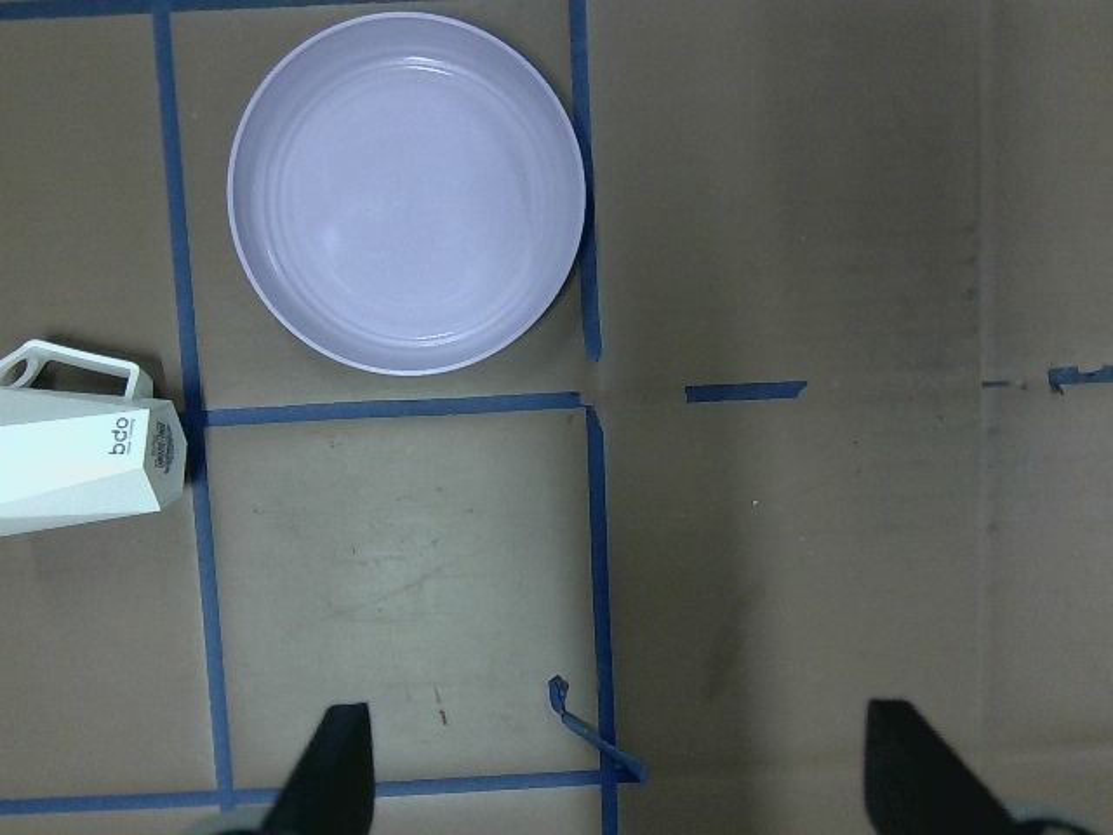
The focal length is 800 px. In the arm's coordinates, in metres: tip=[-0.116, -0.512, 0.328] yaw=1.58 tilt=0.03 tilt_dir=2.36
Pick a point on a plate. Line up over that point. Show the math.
Plate: pixel (407, 192)
Spot straight below the gripper: (571, 468)
Error right in the image ≈ -0.093 m
Error up in the image ≈ 0.165 m
Image right, in the arm's axes = (cos(yaw), sin(yaw)) = (cos(1.58), sin(1.58)) = (-0.009, 1.000)
Image up, in the arm's axes = (-sin(yaw), cos(yaw)) = (-1.000, -0.009)
Move = error right × image right + error up × image up = -0.093 × (-0.009, 1.000) + 0.165 × (-1.000, -0.009) = (-0.164, -0.094) m
Target = tip + move = (-0.116, -0.512) + (-0.164, -0.094) = (-0.280, -0.606) m
Length of the move = √((-0.164)² + (-0.094)²) = 0.189 m
Lined up to begin with (within 0.02 m)? 0.189 ≥ 0.02, so no
